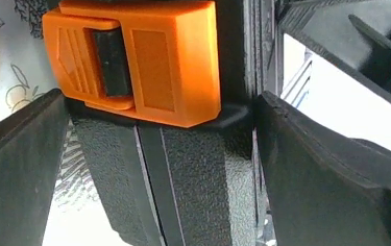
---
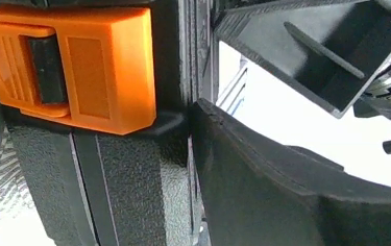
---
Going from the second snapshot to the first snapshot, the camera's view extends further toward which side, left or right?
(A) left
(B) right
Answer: A
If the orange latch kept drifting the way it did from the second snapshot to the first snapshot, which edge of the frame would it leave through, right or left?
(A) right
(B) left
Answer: A
